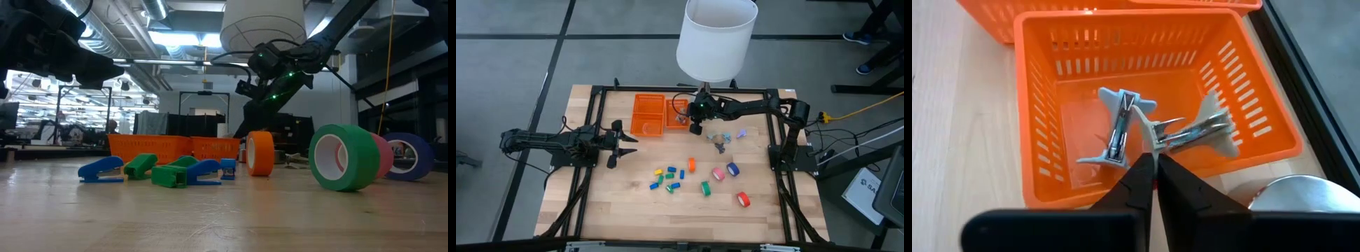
How much distance separates the camera from the small orange basket at (1262,119)?

about 15.3 centimeters

quick q: the point at (1284,166) under 40 centimeters from the cam? Write 1 for yes and 0 for no.

1

Pick the farther one: the point at (961,213) or the point at (940,21).

the point at (940,21)

From the camera, how far is the point at (1113,71)?

about 18.7 centimeters

Do you think the point at (938,204) or the point at (1238,34) is closer to the camera?

the point at (938,204)

From the camera, how far is the point at (1334,121)?

about 19.8 centimeters

Length of the straight line joining the small orange basket at (1262,119) and the point at (1284,166)?

about 6.7 centimeters

